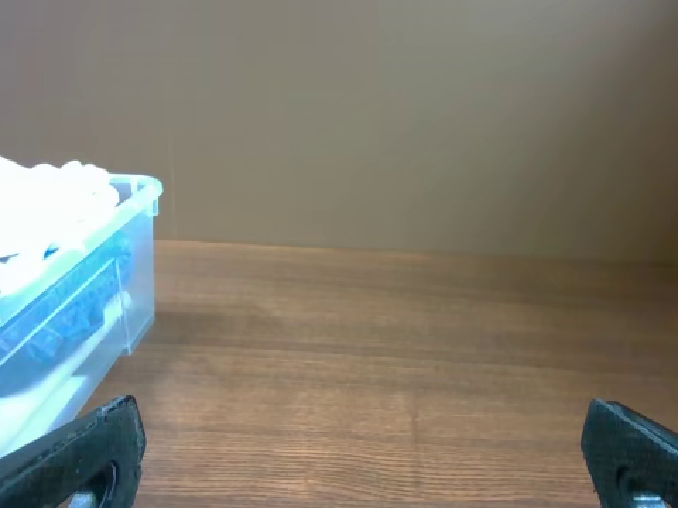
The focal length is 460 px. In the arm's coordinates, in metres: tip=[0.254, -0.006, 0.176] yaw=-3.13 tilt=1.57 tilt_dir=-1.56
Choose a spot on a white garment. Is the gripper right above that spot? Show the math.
White garment: at (9, 210)
Spot straight below the gripper: below the picture
Error right in the picture ~ -0.255 m
Error up in the picture ~ 0.233 m
Picture right, in the arm's axes = (cos(yaw), sin(yaw)) = (cos(-3.13), sin(-3.13)) = (-1.000, -0.012)
Picture up, in the arm's axes = (-sin(yaw), cos(yaw)) = (0.012, -1.000)
Move = error right * picture right + error up * picture up = -0.255 * (-1.000, -0.012) + 0.233 * (0.012, -1.000) = (0.258, -0.230) m
New position = tip + move = (0.254, -0.006) + (0.258, -0.230) = (0.512, -0.236) m
Length of the move = sqrt(0.258**2 + (-0.230)**2) = 0.346 m
Lined up (within 0.02 m)? 0.346 >= 0.02, so no
